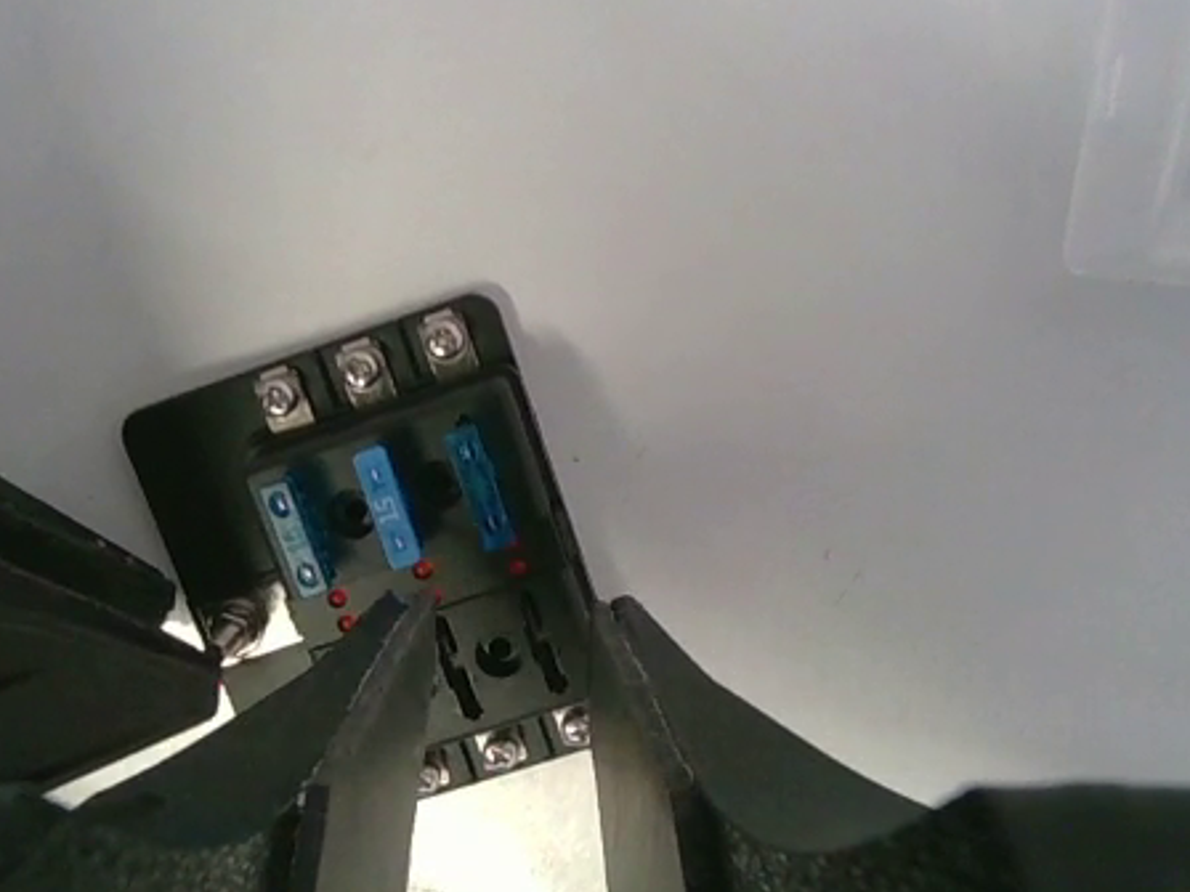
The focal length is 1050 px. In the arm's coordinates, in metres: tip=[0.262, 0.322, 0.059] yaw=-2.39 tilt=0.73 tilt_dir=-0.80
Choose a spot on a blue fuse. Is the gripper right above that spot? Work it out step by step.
Blue fuse: pixel (389, 508)
Where the gripper would land: (498, 573)
Offset right in the image ≈ -0.017 m
Offset up in the image ≈ 0.011 m
Image right, in the arm's axes = (cos(yaw), sin(yaw)) = (cos(-2.39), sin(-2.39)) = (-0.731, -0.683)
Image up, in the arm's axes = (-sin(yaw), cos(yaw)) = (0.683, -0.731)
Move = offset right × image right + offset up × image up = -0.017 × (-0.731, -0.683) + 0.011 × (0.683, -0.731) = (0.020, 0.004) m
Target = tip + move = (0.262, 0.322) + (0.020, 0.004) = (0.282, 0.326) m
Distance to move = √(0.020² + 0.004²) = 0.02040 m
Lined up (within 0.02 m)? 0.02040 ≥ 0.02, so no
